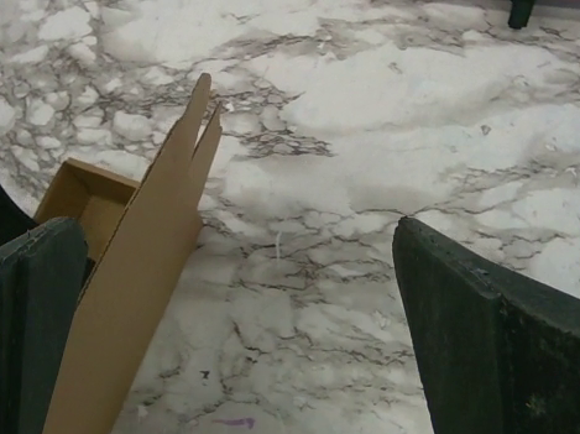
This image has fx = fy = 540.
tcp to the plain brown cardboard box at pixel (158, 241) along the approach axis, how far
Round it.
0.08 metres
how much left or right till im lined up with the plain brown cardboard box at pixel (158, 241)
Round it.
0.05 metres left
